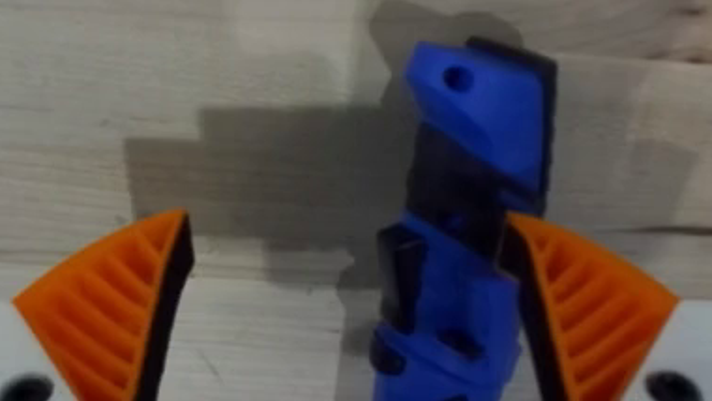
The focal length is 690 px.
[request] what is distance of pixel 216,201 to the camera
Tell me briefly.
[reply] That's 24.2 centimeters.
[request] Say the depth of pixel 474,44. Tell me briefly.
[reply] It's 21.4 centimeters away.
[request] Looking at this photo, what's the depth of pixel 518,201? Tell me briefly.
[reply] That's 20.2 centimeters.
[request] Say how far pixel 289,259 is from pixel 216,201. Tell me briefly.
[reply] Roughly 3.5 centimeters in a straight line.
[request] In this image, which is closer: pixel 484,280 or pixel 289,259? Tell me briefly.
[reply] It's pixel 484,280.
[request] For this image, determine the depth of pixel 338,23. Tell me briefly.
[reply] Pixel 338,23 sits about 21.6 centimeters away.
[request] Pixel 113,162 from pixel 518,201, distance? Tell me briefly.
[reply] Estimated: 13.5 centimeters.
